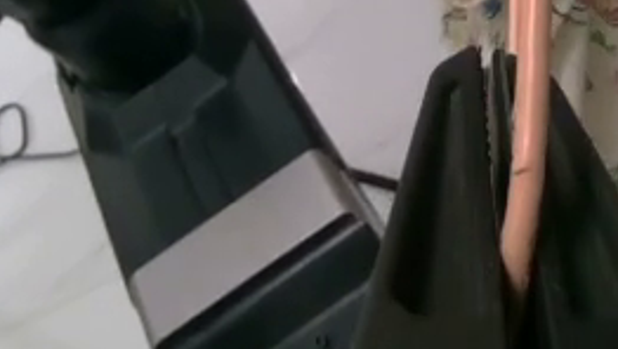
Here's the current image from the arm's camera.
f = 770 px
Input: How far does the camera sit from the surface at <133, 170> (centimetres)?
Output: The surface at <133, 170> sits about 52.4 cm away.
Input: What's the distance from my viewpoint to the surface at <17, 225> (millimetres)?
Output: It's 1462 mm away.
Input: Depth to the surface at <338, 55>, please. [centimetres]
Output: Its depth is about 143.4 cm.
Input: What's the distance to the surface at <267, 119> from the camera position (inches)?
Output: Estimated at 19.6 in.
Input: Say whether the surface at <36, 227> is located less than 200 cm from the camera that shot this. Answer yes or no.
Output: Yes.
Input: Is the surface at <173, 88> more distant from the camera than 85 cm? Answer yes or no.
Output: No.
